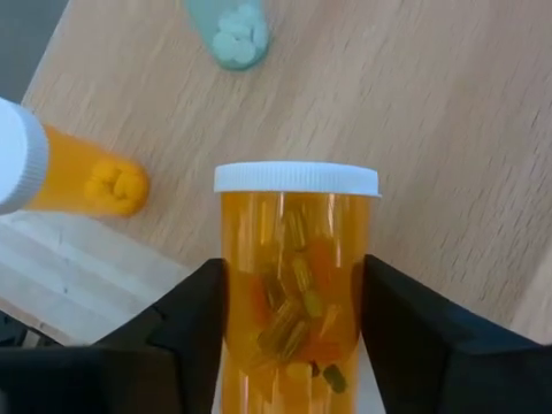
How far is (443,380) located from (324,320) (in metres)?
0.03

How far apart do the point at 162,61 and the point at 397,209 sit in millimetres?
100

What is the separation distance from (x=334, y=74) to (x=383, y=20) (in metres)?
0.03

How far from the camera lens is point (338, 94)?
12.9 centimetres

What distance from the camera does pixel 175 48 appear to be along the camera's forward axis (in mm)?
137

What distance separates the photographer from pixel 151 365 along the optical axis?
50 millimetres

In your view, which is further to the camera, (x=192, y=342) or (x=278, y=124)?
(x=278, y=124)

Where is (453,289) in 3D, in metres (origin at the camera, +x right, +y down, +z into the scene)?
(0.056, 0.026, 0.120)

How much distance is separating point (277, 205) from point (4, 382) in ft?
0.20

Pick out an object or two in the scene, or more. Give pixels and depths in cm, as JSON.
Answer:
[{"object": "low wood-topped shelf", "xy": [455, 139], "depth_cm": 12.4}]

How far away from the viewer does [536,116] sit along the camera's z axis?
12.2 centimetres

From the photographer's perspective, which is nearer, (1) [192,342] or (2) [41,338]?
(1) [192,342]

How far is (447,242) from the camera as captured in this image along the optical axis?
12.2 centimetres

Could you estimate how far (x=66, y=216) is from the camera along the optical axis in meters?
0.14

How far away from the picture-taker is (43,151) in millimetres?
80

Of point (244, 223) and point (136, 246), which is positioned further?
point (136, 246)

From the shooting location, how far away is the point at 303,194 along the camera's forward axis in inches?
3.32

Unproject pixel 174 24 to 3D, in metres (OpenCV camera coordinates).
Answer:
(-0.038, -0.069, 0.138)
